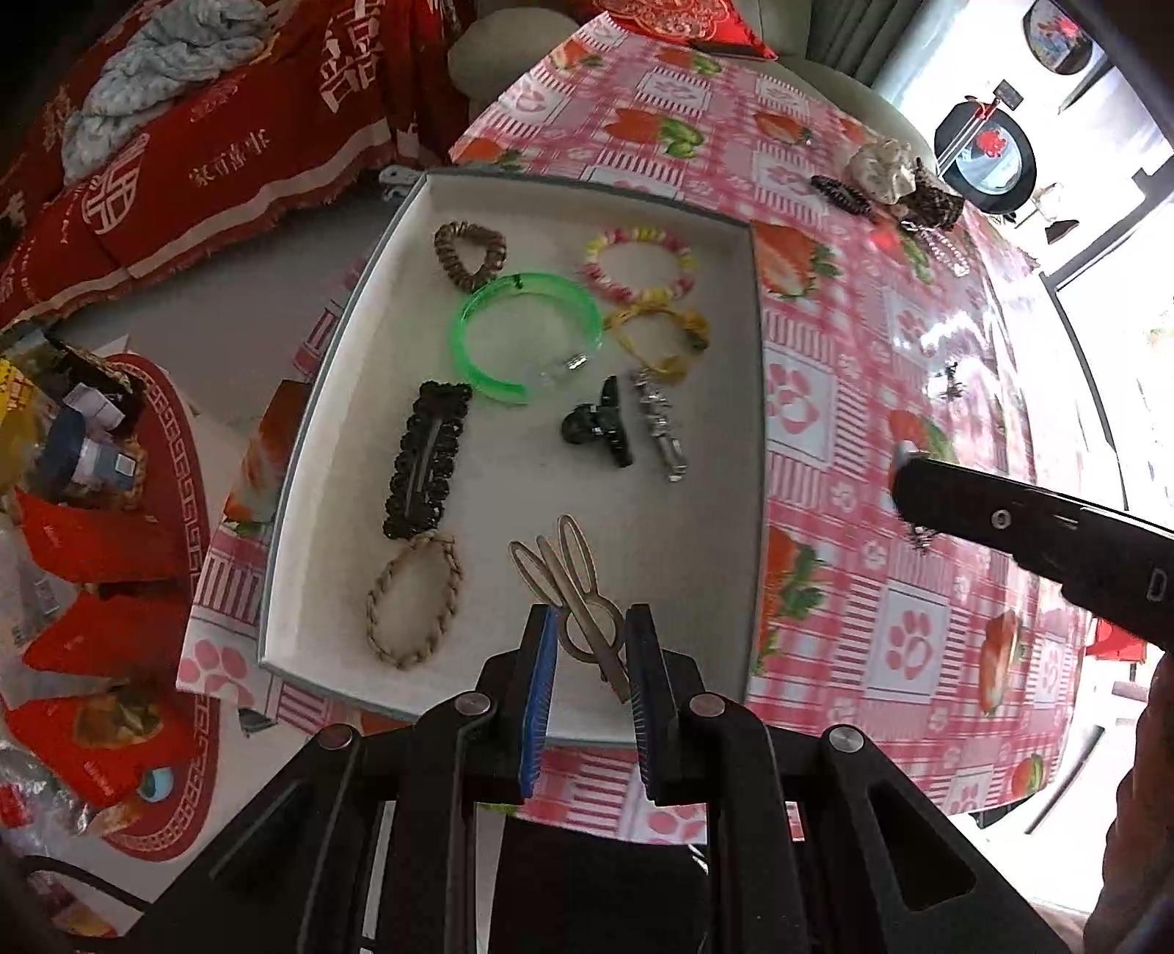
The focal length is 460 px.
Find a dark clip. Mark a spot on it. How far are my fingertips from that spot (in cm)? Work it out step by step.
Where the fingertips would meet: pixel (591, 622), depth ~ 13.1 cm
Dark clip: pixel (601, 422), depth ~ 20.5 cm
Forward = object depth - fingertip depth = 20.5 - 13.1 = 7.4 cm
Right of the fingertips ~ 0.4 cm
Down from the fingertips ~ -7.2 cm
Total distance = sqrt(forward**2 + right**2 + down**2) = sqrt(7.4**2 + 0.4**2 + (-7.2)**2) = 10.3 cm
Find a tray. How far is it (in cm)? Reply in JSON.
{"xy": [679, 548], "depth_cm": 21.0}
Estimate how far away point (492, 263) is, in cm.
21.5
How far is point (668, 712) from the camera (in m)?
0.08
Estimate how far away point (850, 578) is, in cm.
22.8
